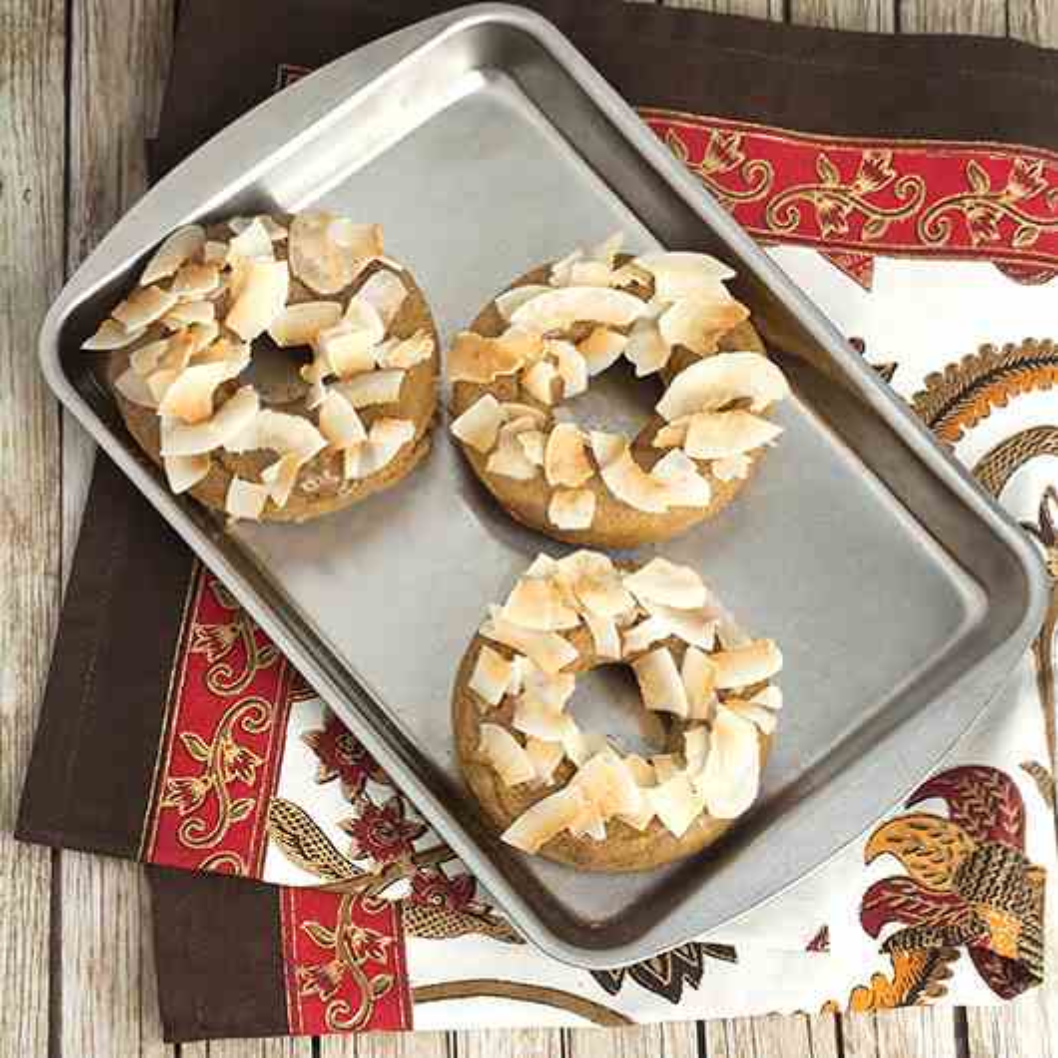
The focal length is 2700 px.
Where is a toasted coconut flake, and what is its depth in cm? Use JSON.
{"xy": [577, 310], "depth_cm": 68.8}
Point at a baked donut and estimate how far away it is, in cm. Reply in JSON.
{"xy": [276, 364], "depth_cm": 70.3}
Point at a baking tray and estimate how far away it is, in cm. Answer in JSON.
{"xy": [440, 547], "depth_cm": 70.6}
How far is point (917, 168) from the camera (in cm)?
73.7
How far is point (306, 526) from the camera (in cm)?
70.5
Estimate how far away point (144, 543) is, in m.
0.711
